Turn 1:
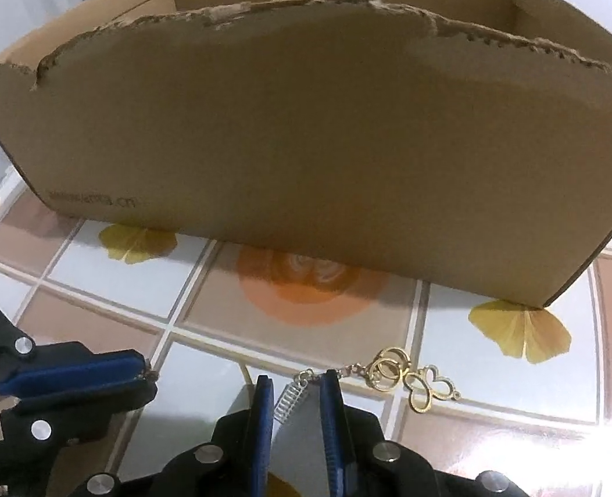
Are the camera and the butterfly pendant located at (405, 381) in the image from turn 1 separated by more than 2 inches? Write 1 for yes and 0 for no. 1
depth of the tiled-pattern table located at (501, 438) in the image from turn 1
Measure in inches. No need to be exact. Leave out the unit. 4
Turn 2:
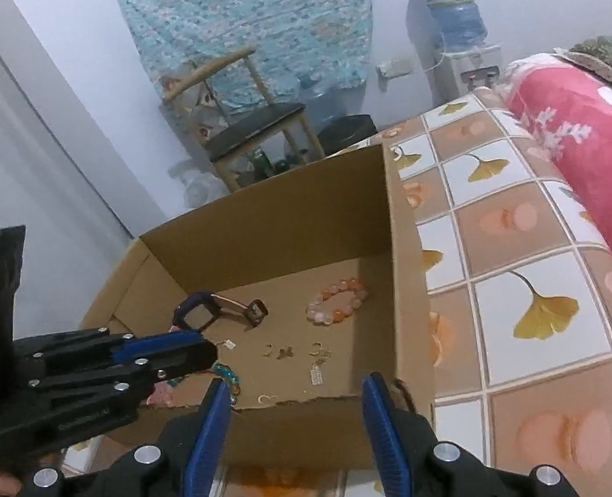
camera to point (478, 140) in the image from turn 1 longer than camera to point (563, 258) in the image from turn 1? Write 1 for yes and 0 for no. 0
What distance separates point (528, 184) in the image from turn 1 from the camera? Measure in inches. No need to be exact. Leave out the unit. 4
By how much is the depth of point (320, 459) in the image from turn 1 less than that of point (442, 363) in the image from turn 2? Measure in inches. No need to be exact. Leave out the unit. 5
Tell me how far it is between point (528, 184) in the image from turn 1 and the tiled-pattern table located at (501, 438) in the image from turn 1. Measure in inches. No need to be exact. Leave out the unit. 4
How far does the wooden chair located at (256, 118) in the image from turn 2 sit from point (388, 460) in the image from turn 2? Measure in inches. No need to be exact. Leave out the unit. 58
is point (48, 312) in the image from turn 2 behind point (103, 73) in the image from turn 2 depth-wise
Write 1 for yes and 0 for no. 0
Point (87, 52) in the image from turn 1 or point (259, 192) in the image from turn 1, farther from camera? point (259, 192) in the image from turn 1
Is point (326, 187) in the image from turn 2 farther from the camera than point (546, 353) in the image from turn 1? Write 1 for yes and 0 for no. 1
